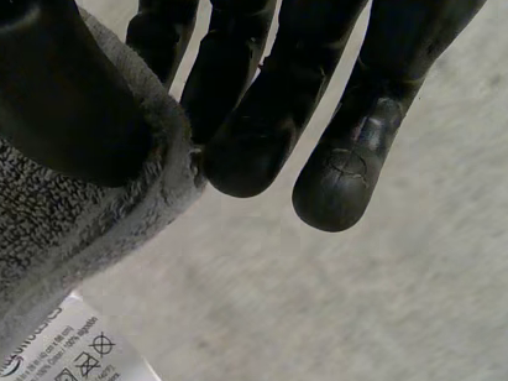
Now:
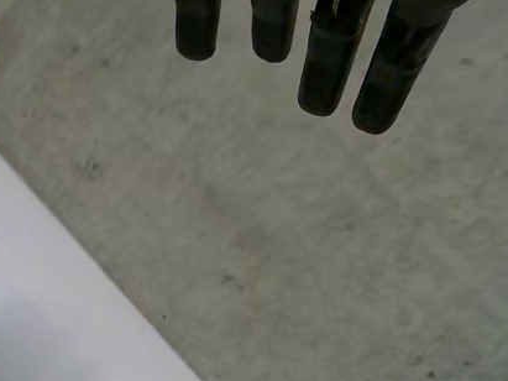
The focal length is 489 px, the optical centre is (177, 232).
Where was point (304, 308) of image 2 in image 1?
[264, 374]
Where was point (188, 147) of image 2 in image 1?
[175, 235]
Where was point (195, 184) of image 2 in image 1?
[179, 266]
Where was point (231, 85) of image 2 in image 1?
[211, 189]
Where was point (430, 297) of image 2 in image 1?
[370, 375]
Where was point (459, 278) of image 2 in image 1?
[394, 361]
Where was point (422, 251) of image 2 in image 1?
[363, 336]
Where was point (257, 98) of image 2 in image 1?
[232, 200]
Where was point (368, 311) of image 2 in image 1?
out of view
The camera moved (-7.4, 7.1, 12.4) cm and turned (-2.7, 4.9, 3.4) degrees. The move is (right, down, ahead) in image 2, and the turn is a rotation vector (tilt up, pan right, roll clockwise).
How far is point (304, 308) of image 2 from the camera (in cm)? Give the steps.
In image 1: (264, 374)
Lens distortion: small
Without the rotation = (264, 374) rotated by (2.7, -4.9, -3.4) degrees = (228, 344)
Disparity in x = 228 − 304 = -76 px
Pixels from centre = 228 − 177 = 51 px
Depth = (focal length × move right − pixels from centre × move ahead) / disparity = (489 × (-7.4) − 51 × 12.4) / (-76) = (-3618.6 − 632.4) / (-76) = -4251 / (-76) = 55.9 cm
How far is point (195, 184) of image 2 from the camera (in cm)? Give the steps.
In image 1: (179, 266)
Lens distortion: small
Without the rotation = (179, 266) rotated by (2.7, -4.9, -3.4) degrees = (138, 244)
Disparity in y = 244 − 184 = 60 px
Pixels from centre = 244 − 232 = 12 px
Depth = (focal length × move down − pixels from centre × move ahead) / disparity = (489 × 7.1 − 12 × 12.4) / 60 = (3471.9 − 148.8) / 60 = 3323.1 / 60 = 55.4 cm
